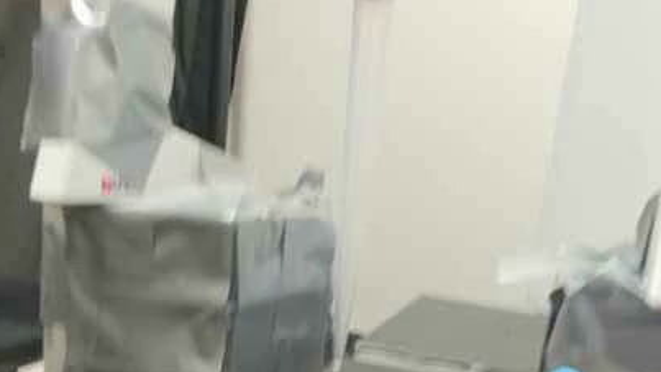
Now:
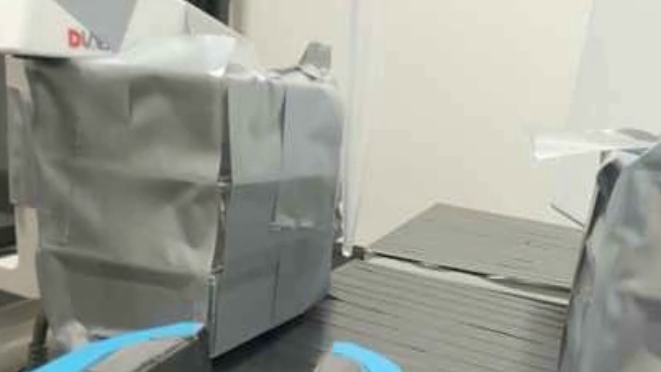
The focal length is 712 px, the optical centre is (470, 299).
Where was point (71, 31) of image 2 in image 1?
[104, 180]
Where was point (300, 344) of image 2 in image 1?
out of view
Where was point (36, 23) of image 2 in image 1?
[75, 176]
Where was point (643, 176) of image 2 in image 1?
[583, 302]
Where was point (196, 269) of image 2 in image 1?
out of view
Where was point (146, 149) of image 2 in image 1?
[166, 278]
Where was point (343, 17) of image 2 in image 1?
[335, 120]
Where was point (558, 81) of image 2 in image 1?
[536, 176]
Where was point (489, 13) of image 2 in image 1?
[470, 117]
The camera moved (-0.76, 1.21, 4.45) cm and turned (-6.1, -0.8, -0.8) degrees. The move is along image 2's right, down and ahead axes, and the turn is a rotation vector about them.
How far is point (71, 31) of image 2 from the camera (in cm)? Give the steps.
Same point in image 1: (104, 180)
Lens distortion: small
With the camera's turn undone = (104, 180) rotated by (6.1, 0.8, 0.8) degrees = (110, 96)
Shift in y = 96 - 31 = 65 px
Pixels from centre = 96 - 299 = -203 px
Depth = (focal length * move down - pixels from centre * move ahead) / shift = (712 * 1.21 - (-203) * 4.45) / 65 = (861.52 - (-903.35)) / 65 = 1764.87 / 65 = 27.2 cm
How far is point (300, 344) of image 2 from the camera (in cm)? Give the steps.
Same point in image 1: out of view, so can't triangulate
Estimated depth ~ 33.1 cm
